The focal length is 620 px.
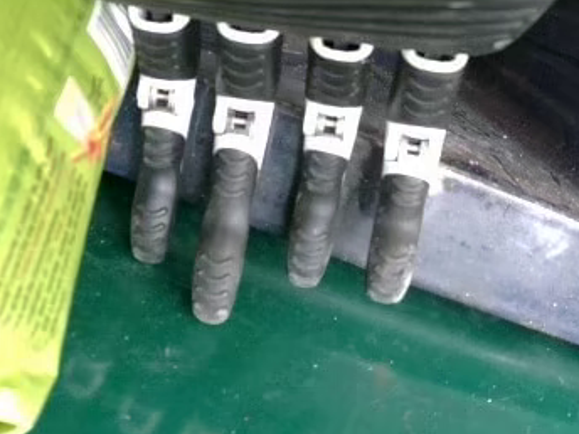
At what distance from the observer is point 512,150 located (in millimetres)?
208

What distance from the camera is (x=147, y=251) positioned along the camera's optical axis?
0.484ft

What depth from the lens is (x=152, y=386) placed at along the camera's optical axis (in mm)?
116

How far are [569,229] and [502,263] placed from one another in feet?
0.069

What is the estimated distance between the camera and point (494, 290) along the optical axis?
0.169 metres

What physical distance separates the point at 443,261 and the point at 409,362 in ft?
0.105

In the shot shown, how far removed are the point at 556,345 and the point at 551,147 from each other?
0.091 m

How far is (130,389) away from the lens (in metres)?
0.114

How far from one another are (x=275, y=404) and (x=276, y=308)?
30mm

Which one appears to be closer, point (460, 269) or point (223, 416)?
point (223, 416)

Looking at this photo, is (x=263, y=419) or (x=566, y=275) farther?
(x=566, y=275)

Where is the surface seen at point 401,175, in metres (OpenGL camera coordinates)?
(0.025, 0.009, -0.135)

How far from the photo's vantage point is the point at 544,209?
15.9 centimetres

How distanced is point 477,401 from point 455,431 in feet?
0.047

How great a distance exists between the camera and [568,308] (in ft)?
0.554

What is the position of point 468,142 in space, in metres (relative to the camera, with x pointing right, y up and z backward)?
(0.058, 0.024, -0.193)

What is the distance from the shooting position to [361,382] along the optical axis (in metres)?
0.138

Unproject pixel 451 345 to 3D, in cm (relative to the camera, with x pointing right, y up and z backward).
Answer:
(4.3, -3.5, -15.9)

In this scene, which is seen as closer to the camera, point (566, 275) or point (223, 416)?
point (223, 416)

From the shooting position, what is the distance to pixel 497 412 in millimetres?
144

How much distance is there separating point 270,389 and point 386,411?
27 millimetres
